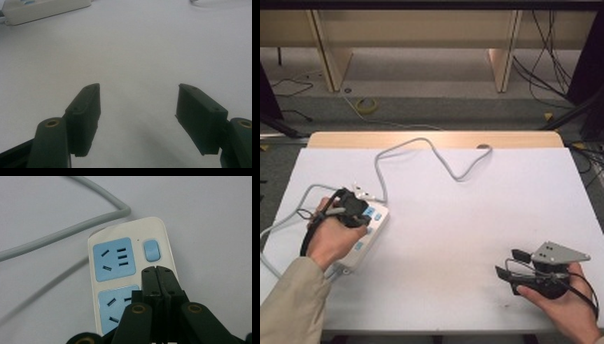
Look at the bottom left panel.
The estimated width of the small blue switch at (151, 249) is 0.011 m.
The actual length of the small blue switch at (151, 249) is close to 0.019 m.
The small blue switch at (151, 249) has a depth from the camera of 0.145 m.
